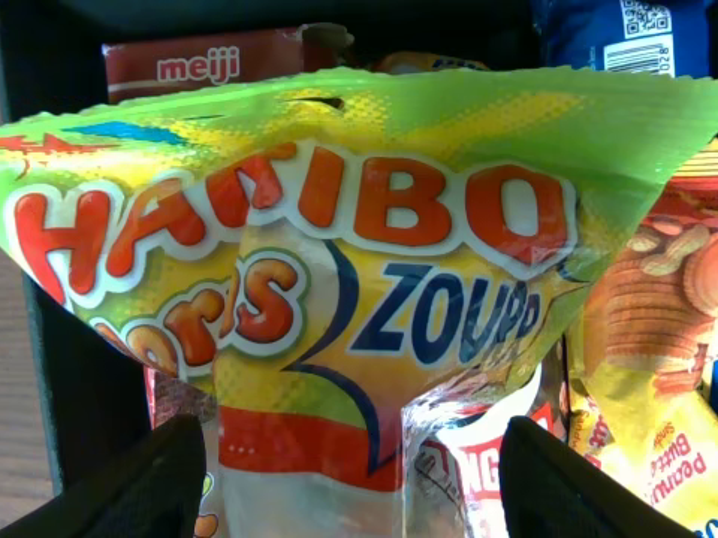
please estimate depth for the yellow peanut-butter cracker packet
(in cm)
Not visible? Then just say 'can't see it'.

The yellow peanut-butter cracker packet has a depth from the camera of 10.9 cm.

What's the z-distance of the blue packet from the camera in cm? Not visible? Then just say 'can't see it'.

The distance between the camera and the blue packet comes out to 12.9 cm.

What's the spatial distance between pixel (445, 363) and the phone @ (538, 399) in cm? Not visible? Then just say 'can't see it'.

can't see it

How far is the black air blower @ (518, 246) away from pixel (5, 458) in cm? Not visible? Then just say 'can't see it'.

can't see it

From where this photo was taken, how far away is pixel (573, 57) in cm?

Judging by eye, pixel (573, 57) is 13.5 cm from the camera.

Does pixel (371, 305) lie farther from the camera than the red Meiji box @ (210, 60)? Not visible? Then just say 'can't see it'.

no

